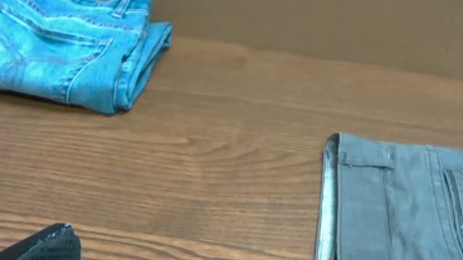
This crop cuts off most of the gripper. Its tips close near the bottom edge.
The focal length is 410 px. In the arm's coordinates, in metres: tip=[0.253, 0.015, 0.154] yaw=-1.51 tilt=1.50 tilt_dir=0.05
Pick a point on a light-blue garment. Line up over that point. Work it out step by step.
Light-blue garment: at (32, 39)
Where the gripper would land: below the image
Offset right in the image ≈ -0.250 m
Offset up in the image ≈ 0.351 m
Image right, in the arm's axes = (cos(yaw), sin(yaw)) = (cos(-1.51), sin(-1.51)) = (0.061, -0.998)
Image up, in the arm's axes = (-sin(yaw), cos(yaw)) = (0.998, 0.061)
Move = offset right · image right + offset up · image up = -0.250 · (0.061, -0.998) + 0.351 · (0.998, 0.061) = (0.335, 0.271) m
New position = tip + move = (0.253, 0.015) + (0.335, 0.271) = (0.588, 0.286) m
Distance to move = √(0.335² + 0.271²) = 0.431 m
Already lined up (within 0.02 m)? 0.431 ≥ 0.02, so no
